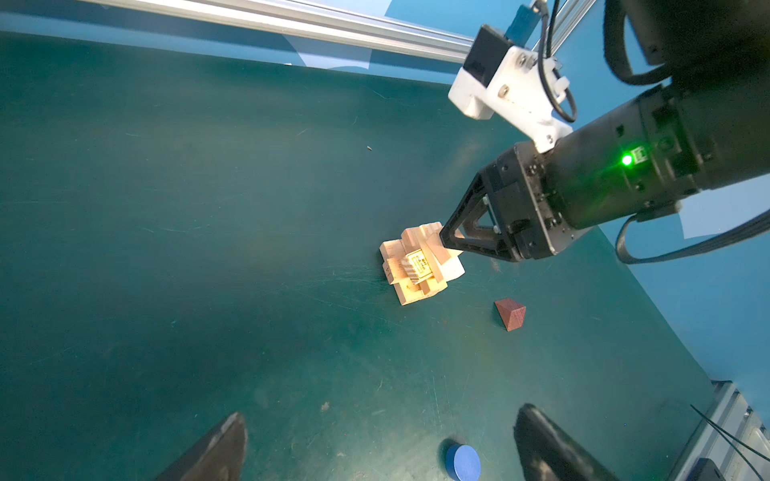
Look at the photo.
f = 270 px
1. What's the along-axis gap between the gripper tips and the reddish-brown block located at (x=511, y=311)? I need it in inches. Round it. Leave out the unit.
9
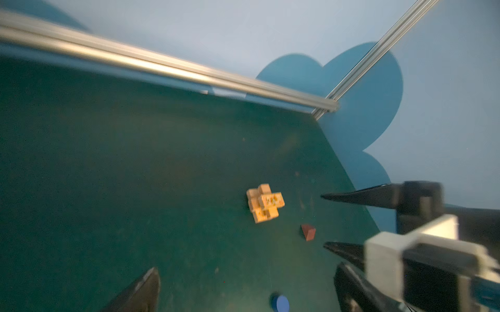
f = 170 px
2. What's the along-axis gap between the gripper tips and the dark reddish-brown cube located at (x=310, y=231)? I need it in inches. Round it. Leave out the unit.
11
